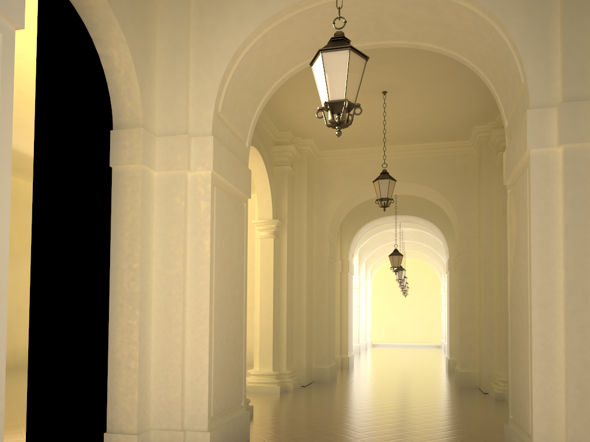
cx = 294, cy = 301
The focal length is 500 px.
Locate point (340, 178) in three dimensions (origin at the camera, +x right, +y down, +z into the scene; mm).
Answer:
(1309, -3511, 14419)

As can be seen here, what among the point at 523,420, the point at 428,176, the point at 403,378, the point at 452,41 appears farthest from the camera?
the point at 403,378

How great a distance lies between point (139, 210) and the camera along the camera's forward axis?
5.91 meters

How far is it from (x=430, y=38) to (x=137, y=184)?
427cm

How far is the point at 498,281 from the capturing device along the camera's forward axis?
12.2m

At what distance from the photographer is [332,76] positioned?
4.10 metres

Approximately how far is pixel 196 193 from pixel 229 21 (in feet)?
7.06

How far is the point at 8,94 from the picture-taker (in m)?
3.09

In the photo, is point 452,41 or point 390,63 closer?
point 452,41

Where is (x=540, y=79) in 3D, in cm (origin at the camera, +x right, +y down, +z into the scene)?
(259, -235, 533)

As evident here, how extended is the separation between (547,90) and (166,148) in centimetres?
432

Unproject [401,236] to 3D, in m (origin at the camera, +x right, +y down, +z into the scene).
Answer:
(5.79, -3.53, 27.31)

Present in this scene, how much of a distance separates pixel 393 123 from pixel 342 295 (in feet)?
25.3

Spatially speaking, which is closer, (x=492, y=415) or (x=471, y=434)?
(x=471, y=434)

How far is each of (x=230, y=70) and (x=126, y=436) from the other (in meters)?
4.62

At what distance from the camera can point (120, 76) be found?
5.86 meters

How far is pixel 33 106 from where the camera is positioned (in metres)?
11.8

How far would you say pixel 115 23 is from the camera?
5.48m

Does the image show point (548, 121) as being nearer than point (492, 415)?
Yes

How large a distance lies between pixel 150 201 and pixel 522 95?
4448 mm

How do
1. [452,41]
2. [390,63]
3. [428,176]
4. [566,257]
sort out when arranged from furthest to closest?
[428,176], [390,63], [452,41], [566,257]

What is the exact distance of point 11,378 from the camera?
14762mm

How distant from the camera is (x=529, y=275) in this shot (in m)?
5.35
